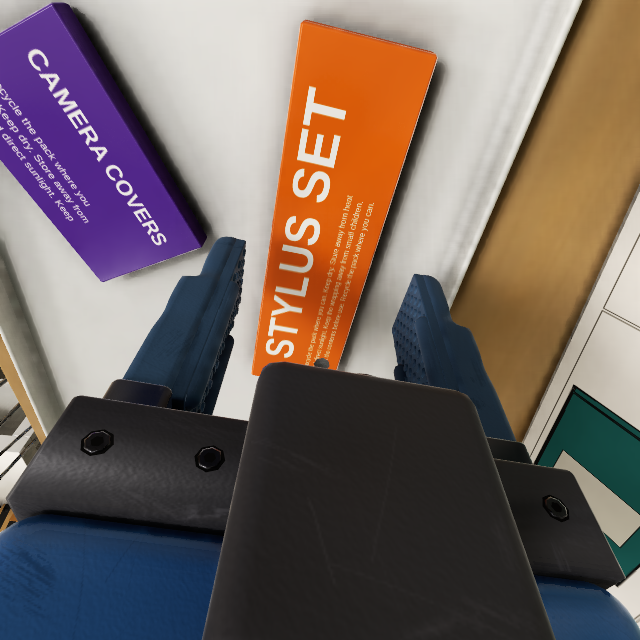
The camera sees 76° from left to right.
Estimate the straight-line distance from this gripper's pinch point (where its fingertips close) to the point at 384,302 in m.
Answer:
0.056

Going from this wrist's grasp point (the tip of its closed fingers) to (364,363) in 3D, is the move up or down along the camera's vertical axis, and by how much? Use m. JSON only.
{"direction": "down", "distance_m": 0.037}

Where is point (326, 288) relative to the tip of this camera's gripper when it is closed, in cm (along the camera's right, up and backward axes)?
(0.1, 0.2, -2.8)

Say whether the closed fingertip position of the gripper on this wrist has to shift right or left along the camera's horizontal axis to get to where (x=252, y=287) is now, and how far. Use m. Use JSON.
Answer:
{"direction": "left", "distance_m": 0.035}

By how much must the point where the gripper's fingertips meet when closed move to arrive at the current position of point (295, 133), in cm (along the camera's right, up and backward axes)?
(-1.0, 5.4, 1.2)

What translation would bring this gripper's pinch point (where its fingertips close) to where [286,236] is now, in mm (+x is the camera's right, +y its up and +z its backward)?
(-16, 22, -13)

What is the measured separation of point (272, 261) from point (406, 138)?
0.073 m

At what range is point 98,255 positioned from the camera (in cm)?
18.0

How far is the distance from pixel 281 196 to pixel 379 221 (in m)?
0.040

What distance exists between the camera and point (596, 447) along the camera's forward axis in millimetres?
218

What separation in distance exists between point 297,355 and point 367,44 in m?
0.137

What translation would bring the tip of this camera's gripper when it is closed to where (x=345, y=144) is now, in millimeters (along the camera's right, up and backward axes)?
(8, 51, 11)

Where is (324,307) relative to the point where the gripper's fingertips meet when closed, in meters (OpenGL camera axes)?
(0.001, -0.007, -0.034)

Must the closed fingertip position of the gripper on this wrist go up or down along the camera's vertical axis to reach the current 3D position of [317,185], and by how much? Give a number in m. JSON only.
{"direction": "up", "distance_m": 0.039}

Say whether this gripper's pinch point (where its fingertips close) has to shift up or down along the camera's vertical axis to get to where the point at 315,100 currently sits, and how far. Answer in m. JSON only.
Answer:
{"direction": "up", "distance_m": 0.062}

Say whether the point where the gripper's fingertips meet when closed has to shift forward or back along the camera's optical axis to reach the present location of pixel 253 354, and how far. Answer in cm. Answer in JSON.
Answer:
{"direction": "forward", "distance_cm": 7.1}

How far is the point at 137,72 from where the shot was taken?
0.146 meters

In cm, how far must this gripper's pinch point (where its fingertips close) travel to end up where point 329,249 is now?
2.3

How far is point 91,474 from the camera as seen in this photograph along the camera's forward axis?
0.061 m

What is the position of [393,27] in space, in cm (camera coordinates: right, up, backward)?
(2.4, 9.7, -13.5)
